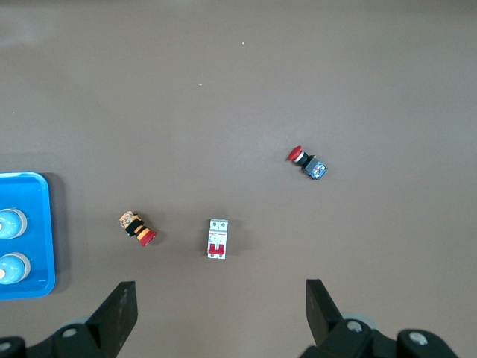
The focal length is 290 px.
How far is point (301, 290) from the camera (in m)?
0.638
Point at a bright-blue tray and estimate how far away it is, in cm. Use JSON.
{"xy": [24, 190], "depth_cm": 61.5}
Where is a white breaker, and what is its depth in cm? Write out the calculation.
Pixel: (219, 225)
Opposite edges: (215, 258), (219, 219)
Size in pixels = sqrt((219 - 215)^2 + (258 - 219)^2) = 39 px
Real size: about 7.8 cm
Depth = focal length * real size / size in pixels = 290 * 7.8 / 39 = 58.0 cm
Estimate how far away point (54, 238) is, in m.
0.623
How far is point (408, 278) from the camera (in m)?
0.641
